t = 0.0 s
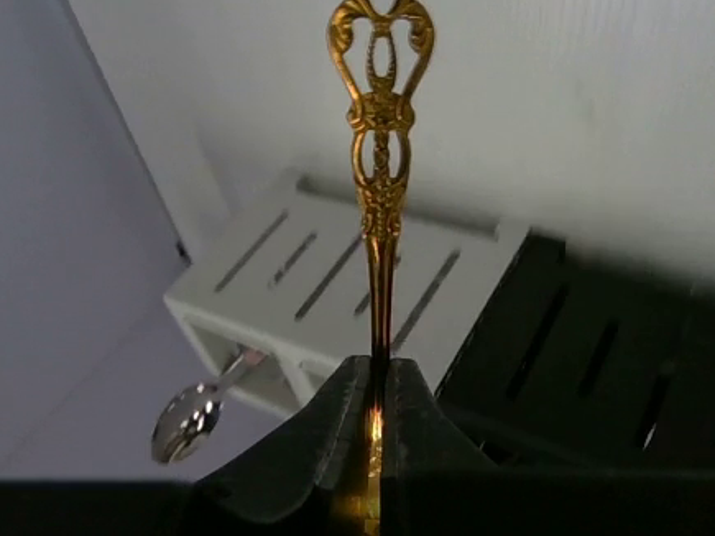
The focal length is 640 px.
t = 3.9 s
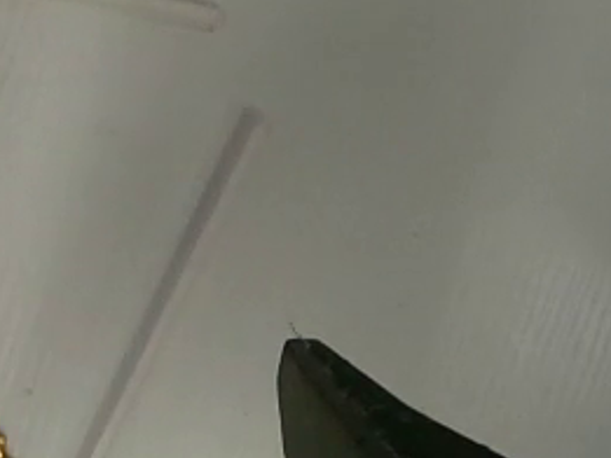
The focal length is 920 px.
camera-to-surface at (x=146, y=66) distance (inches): 10.5
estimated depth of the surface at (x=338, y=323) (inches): 11.5
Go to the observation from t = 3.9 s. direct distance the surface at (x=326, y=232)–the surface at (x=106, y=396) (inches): 3.3
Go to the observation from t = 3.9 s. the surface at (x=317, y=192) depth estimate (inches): 11.3
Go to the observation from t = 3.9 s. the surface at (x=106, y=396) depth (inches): 10.5
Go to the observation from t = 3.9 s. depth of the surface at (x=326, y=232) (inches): 11.4
